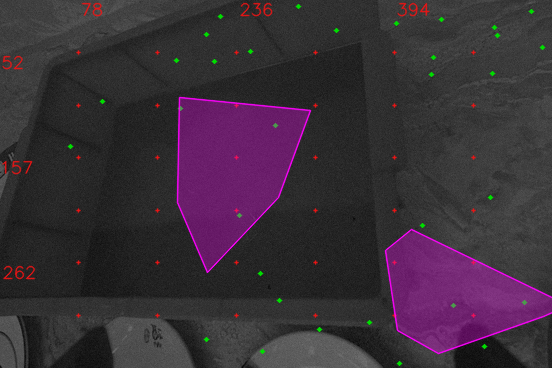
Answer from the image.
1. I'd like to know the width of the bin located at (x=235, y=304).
Looks like 24 centimetres.
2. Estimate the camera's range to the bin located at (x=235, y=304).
Approximately 23 centimetres.
